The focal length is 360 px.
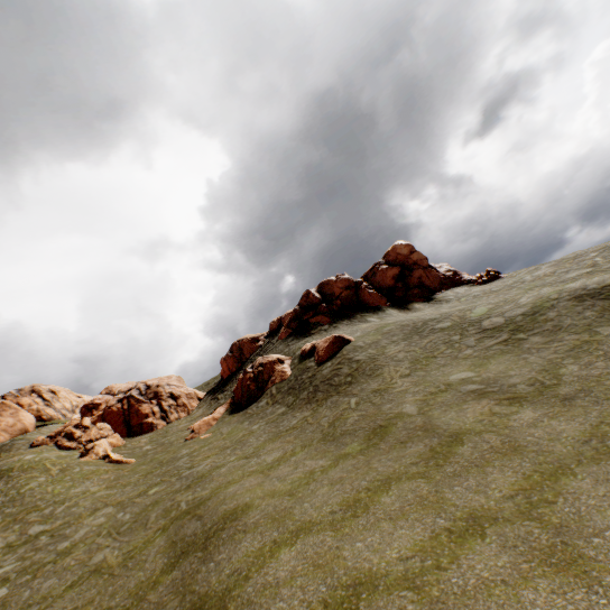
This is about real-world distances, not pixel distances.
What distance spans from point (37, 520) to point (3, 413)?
25.1 m

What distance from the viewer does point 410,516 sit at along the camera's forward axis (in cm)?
832

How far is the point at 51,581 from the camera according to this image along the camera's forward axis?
1236 cm

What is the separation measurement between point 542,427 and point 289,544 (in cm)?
805

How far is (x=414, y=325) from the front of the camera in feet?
82.1

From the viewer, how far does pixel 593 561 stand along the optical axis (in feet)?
18.7

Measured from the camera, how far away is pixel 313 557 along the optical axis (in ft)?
25.5

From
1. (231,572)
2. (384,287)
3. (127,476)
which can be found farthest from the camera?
(384,287)

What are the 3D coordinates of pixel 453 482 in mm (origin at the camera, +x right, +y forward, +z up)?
(3922, 9236, -4725)

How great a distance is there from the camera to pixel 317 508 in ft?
33.0

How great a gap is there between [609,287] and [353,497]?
16.9m

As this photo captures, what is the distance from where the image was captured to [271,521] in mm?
10100

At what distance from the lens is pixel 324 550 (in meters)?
7.93

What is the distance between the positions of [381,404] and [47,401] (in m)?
62.2

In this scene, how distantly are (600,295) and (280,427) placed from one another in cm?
1753

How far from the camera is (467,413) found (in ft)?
42.5

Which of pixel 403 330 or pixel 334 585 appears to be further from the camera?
pixel 403 330

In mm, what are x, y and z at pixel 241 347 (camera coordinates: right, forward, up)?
(-7612, 42817, -5235)

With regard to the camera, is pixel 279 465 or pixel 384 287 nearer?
pixel 279 465

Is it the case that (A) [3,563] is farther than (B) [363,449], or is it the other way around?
(A) [3,563]

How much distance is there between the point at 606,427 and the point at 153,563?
14072 mm

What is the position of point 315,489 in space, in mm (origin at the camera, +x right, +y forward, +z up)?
(347, 11285, -6017)

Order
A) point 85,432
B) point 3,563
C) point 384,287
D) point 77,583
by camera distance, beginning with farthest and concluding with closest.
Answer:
point 384,287, point 85,432, point 3,563, point 77,583
